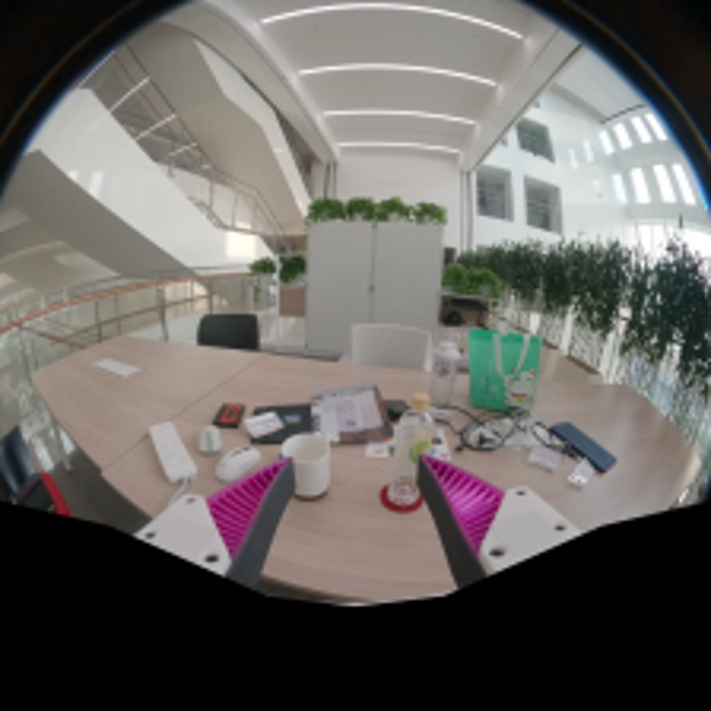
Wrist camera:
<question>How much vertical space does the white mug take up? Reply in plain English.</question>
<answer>As it sits, the white mug is 0.104 metres tall.</answer>
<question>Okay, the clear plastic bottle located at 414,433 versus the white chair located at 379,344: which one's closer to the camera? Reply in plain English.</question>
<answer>Checking the clear plastic bottle located at 414,433 against the white chair located at 379,344, the one with less depth is the clear plastic bottle.</answer>
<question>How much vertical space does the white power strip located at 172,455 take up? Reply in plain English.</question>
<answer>The white power strip located at 172,455 rises 0.035 metres from the work surface.</answer>
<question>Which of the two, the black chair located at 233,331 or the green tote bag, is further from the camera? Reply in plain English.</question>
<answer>In this photo, of the black chair located at 233,331 and the green tote bag, the more distant one is the black chair.</answer>
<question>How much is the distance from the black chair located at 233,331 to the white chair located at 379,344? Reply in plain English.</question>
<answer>The white chair located at 379,344 lies at a distance from the black chair located at 233,331 of about 1.003 metres.</answer>
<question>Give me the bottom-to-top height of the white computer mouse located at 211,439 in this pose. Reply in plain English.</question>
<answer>The white computer mouse located at 211,439 stands 0.040 metres high.</answer>
